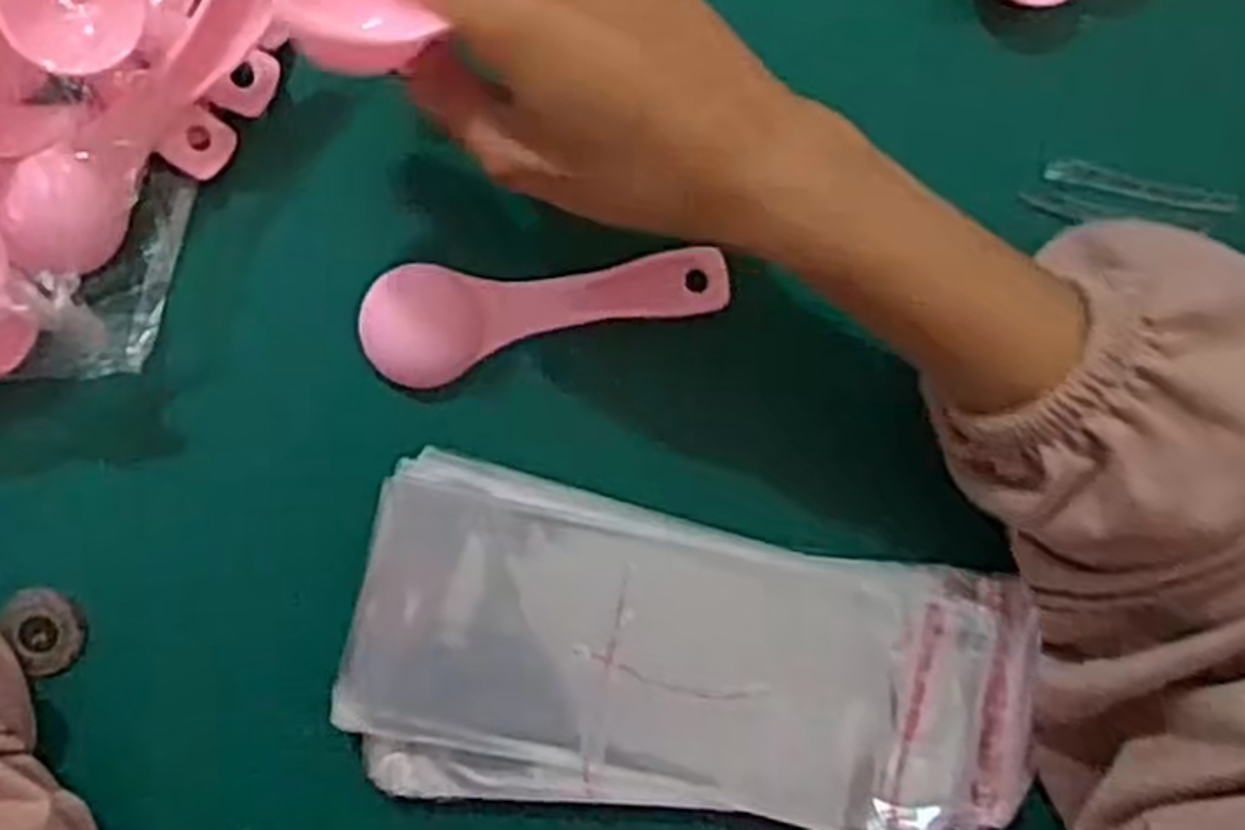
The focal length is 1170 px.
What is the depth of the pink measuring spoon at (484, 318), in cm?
36.1
